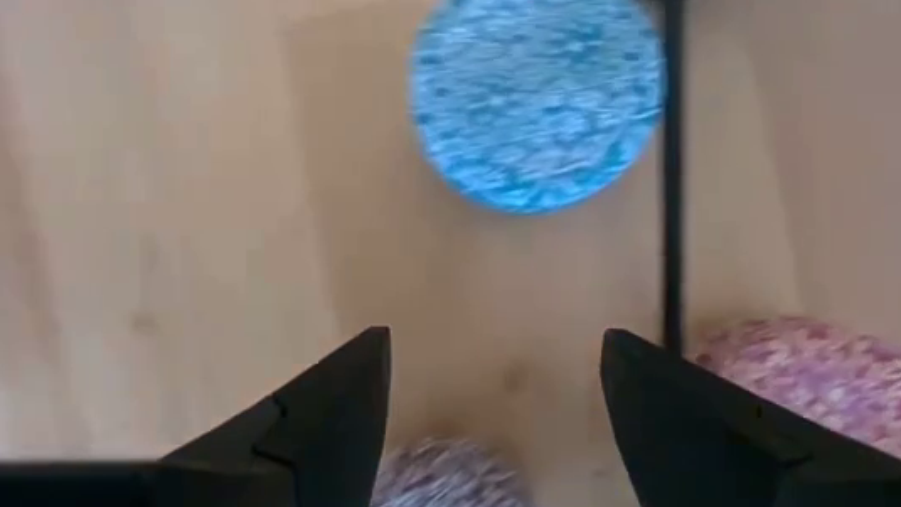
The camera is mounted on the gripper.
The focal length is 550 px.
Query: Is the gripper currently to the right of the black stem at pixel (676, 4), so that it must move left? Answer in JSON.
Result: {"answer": false}
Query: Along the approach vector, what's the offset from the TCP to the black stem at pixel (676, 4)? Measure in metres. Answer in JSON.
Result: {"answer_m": 0.087}
